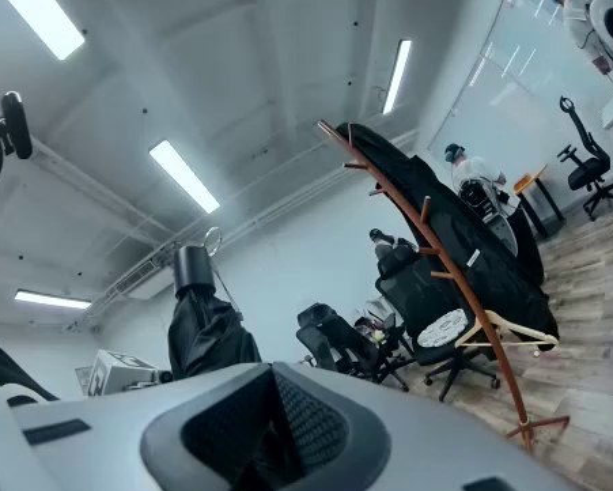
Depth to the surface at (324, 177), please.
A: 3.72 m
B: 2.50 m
A: 3.72 m
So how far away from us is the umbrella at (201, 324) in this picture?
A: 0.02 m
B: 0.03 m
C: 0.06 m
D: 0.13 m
D: 0.13 m
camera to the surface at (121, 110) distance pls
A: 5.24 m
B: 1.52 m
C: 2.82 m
B: 1.52 m
